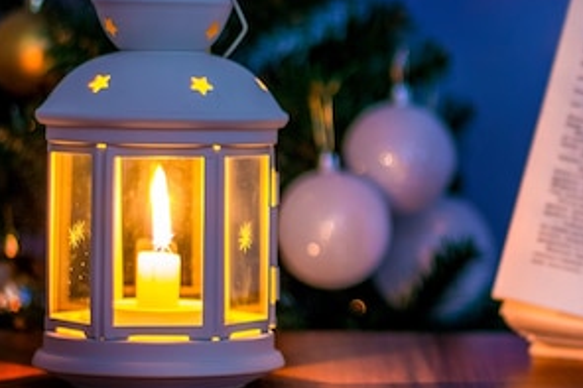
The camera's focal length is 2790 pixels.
Question: how far is it the white lantern at pixel (160, 195) to the lit candle at pixel (160, 257)
Answer: 2.6 cm

Question: Estimate the camera's range to the white lantern.
Answer: 119.8 cm

Question: Depth-wise, the spot at pixel (42, 24) or the lit candle: which comes first?
Answer: The lit candle

Question: Next, the distance between the spot at pixel (42, 24) and the spot at pixel (152, 327).
Answer: 87.2 cm

Question: camera to the spot at pixel (152, 327) distance pls
Answer: 117.4 cm

Question: Find the distance between the spot at pixel (207, 205) and the camera.
Answer: 118.4 cm

